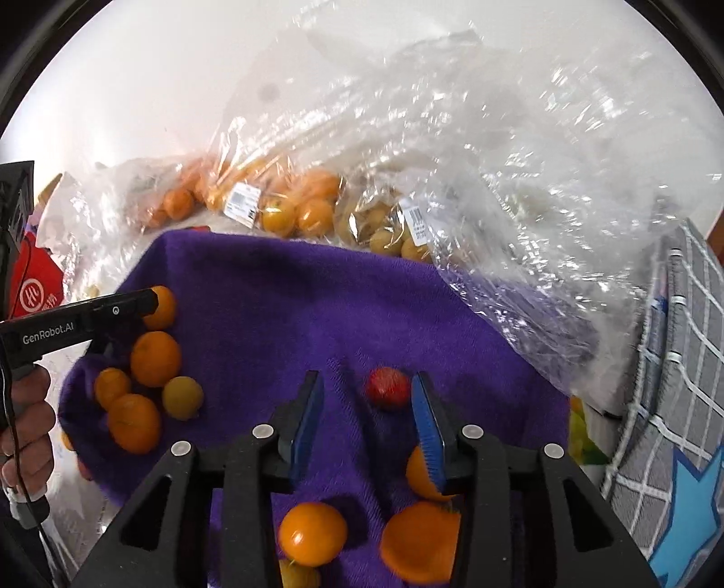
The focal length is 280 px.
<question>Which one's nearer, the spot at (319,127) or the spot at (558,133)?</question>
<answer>The spot at (558,133)</answer>
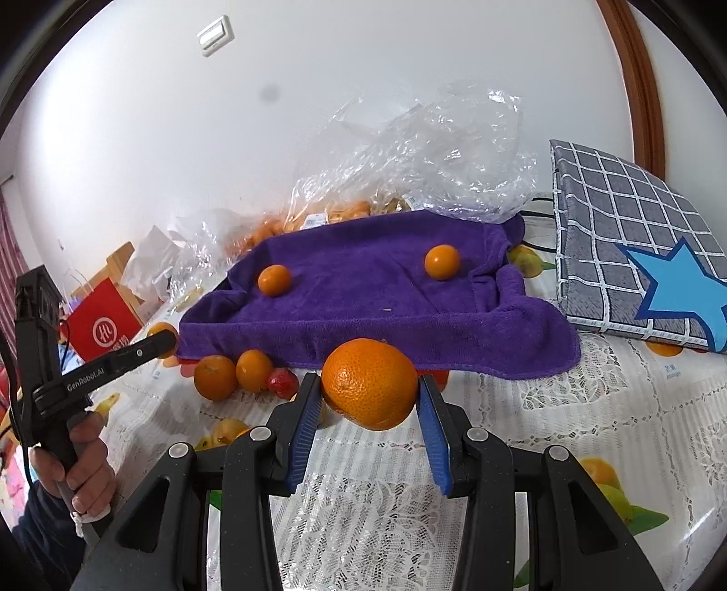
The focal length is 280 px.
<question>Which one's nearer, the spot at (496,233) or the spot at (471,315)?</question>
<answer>The spot at (471,315)</answer>
